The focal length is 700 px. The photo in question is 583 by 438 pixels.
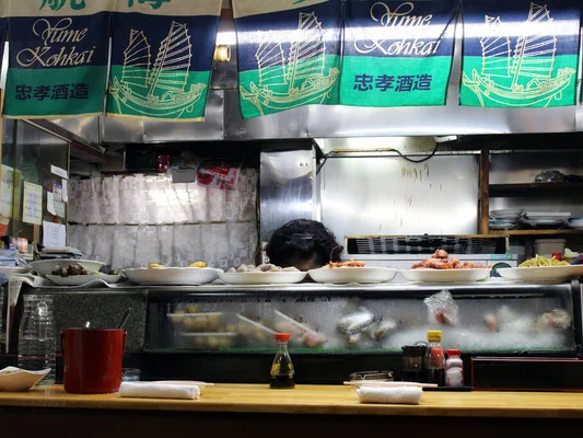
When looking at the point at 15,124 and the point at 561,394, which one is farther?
the point at 15,124

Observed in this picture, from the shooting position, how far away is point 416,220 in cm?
748

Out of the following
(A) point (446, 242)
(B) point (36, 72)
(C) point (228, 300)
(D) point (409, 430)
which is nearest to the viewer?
(D) point (409, 430)

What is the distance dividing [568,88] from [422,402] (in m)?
2.22

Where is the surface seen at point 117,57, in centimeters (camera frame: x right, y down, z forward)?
(-109, -101, 439)

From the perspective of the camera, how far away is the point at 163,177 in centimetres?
787

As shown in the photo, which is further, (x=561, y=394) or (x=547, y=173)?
(x=547, y=173)

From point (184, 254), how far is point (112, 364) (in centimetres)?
455

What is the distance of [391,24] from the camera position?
13.9 feet

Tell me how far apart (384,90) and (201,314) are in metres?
1.71

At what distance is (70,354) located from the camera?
3.21m

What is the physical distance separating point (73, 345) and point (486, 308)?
197cm

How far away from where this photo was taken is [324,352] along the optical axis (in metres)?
3.49

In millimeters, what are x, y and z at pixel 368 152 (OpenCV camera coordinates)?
(830, -718, 7581)

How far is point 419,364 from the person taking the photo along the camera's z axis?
10.6ft

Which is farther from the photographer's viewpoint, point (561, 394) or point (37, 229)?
point (37, 229)

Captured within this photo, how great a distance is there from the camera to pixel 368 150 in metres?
7.53

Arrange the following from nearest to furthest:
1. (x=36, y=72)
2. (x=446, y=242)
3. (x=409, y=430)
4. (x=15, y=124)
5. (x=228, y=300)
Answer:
(x=409, y=430) → (x=228, y=300) → (x=36, y=72) → (x=15, y=124) → (x=446, y=242)

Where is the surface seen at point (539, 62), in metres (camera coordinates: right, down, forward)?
(1.46, -0.92, 4.09)

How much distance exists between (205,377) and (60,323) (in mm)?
853

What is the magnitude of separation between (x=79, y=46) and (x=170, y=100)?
710mm

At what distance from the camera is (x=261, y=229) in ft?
23.5

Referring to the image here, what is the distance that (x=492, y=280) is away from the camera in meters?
3.59
